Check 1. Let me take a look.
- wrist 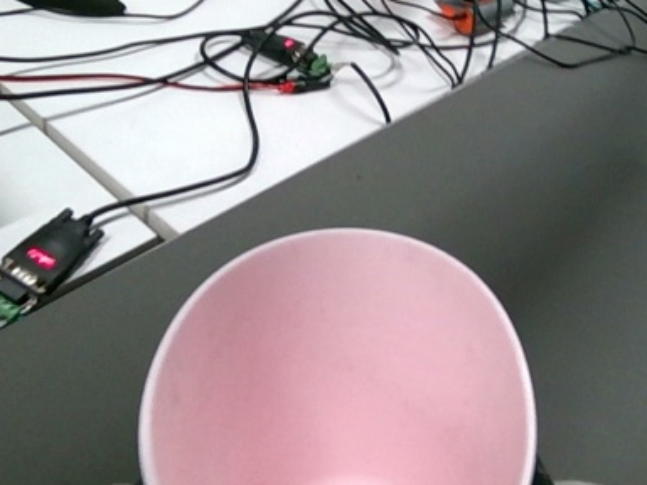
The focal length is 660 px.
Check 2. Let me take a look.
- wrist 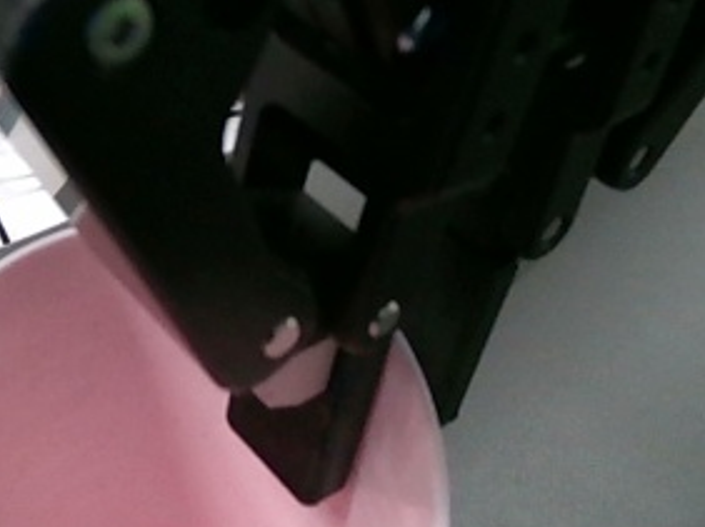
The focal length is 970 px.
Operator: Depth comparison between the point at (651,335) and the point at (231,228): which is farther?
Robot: point at (651,335)
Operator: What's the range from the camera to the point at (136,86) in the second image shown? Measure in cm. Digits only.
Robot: 7.7
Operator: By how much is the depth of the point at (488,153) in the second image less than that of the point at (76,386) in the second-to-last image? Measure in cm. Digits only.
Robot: 26.5
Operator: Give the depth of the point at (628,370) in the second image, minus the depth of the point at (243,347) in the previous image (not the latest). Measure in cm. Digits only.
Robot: 42.5
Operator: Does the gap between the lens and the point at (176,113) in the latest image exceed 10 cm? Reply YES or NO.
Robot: NO.
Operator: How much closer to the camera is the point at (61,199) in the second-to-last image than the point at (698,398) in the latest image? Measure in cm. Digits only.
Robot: 7.3
